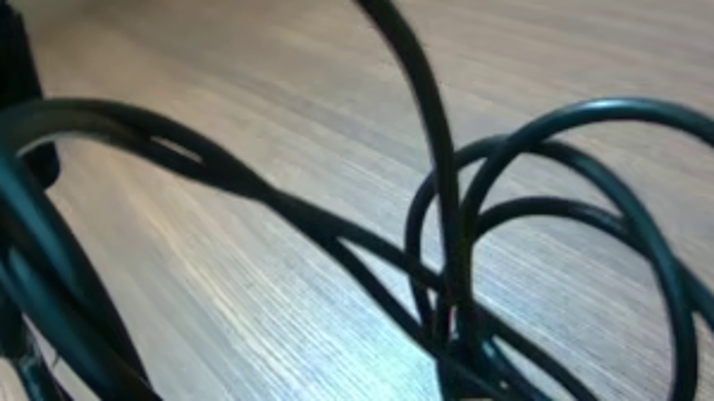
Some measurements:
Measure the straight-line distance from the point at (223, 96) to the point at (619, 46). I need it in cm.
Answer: 27.8 centimetres
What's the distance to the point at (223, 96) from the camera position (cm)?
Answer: 58.7 centimetres
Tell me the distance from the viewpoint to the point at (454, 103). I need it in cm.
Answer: 48.6 centimetres
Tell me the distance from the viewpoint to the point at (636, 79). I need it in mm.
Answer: 449 millimetres
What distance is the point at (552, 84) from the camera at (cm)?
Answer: 46.9 centimetres
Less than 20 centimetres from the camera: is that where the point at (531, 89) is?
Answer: No
